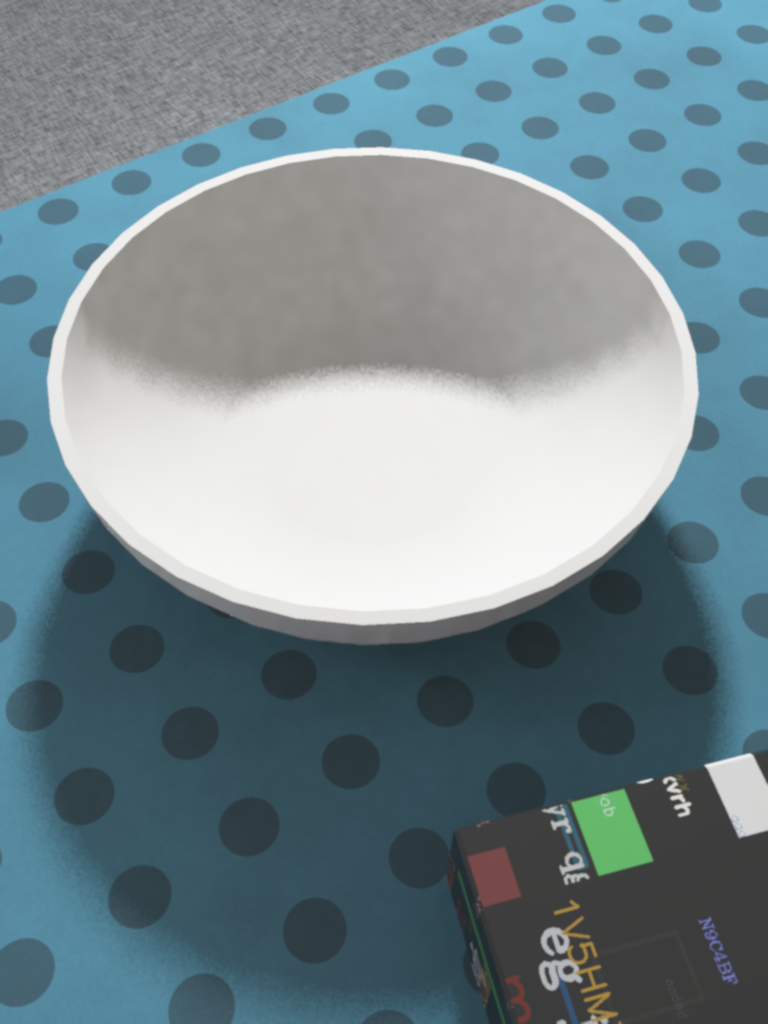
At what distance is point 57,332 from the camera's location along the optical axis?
25.0cm

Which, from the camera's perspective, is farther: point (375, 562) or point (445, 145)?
point (445, 145)

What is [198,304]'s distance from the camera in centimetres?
28.8

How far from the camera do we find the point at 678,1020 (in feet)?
0.587

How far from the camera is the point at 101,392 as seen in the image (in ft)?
0.855

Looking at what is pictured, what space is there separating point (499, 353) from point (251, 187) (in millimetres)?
78

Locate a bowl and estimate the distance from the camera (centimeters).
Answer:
[372, 393], 29.0 centimeters

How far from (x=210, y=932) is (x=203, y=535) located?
8.7cm

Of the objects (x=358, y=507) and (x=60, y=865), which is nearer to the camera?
(x=60, y=865)

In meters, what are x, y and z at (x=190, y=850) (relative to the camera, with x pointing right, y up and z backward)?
(-0.039, -0.068, -0.223)

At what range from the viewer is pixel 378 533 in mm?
264

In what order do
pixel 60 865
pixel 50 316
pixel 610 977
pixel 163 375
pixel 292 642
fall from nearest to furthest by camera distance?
pixel 610 977
pixel 60 865
pixel 292 642
pixel 163 375
pixel 50 316

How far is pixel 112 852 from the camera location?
222 millimetres

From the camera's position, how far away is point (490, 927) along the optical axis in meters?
0.187

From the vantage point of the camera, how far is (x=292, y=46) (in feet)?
6.041

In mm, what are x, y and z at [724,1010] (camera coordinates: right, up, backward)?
(56, -81, -180)

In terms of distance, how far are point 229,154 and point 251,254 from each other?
0.256ft

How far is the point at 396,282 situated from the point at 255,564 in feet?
0.312
